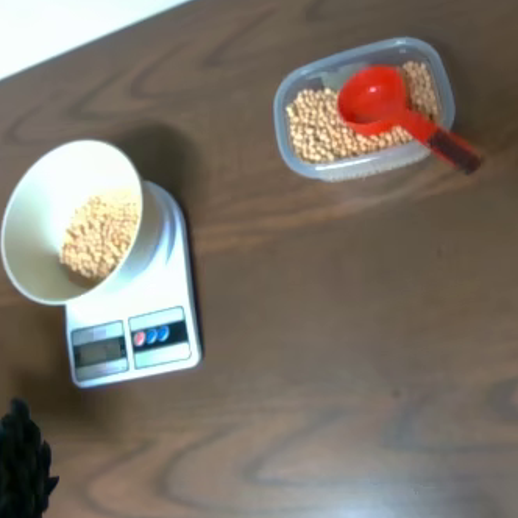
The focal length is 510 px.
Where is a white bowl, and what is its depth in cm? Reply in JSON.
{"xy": [85, 170], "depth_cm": 54.6}
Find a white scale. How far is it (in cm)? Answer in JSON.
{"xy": [133, 339], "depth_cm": 53.5}
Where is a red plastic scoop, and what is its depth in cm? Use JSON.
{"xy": [372, 103], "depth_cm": 47.9}
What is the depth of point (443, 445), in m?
0.434
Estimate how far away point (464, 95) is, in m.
0.508
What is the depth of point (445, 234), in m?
0.479
